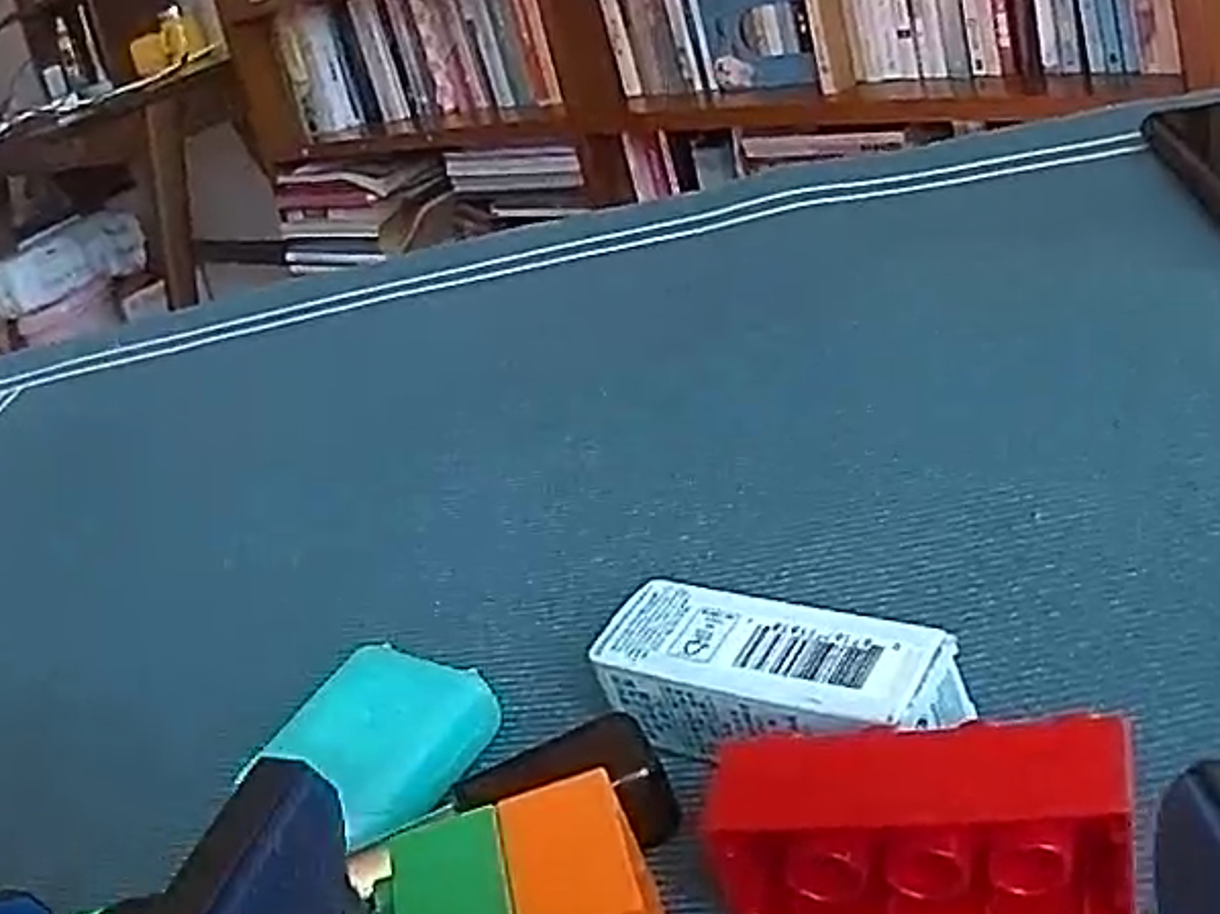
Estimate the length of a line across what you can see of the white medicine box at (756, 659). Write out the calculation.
Real size ≈ 6.4 cm
Endpoints: (598, 683), (941, 632)
Size in pixels = √((941 - 598)² + (683 - 632)²) = 347 px
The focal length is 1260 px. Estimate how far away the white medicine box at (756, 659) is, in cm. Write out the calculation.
Depth = focal length × real size / size in pixels = 1260 × 6.4 / 347 = 23.2 cm
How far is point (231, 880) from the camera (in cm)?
8.9
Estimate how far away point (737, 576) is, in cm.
28.0
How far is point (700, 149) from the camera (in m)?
1.507
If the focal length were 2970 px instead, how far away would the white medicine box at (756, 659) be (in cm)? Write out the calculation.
Depth = focal length × real size / size in pixels = 2970 × 6.4 / 347 = 54.8 cm
